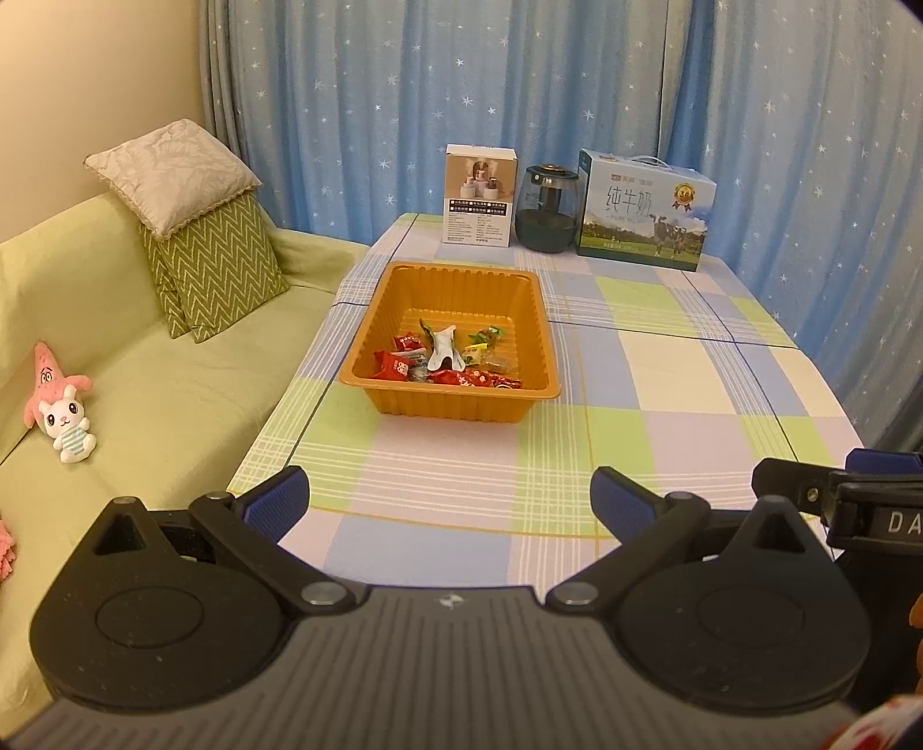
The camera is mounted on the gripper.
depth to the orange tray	61.0 cm
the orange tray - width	21.2 cm
